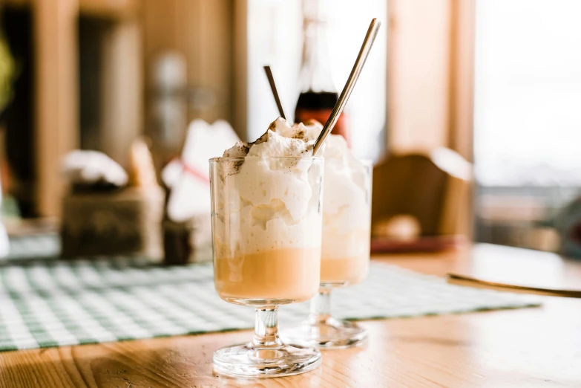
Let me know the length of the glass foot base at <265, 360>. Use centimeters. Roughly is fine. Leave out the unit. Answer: 7
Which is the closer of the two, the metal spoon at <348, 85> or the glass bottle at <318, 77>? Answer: metal spoon
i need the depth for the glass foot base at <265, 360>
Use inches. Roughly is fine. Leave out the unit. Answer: 24
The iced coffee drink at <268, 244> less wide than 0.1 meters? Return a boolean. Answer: True
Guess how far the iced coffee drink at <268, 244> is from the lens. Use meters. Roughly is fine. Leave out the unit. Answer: 0.60
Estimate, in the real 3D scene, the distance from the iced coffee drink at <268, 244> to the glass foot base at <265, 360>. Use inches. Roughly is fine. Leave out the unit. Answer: 3
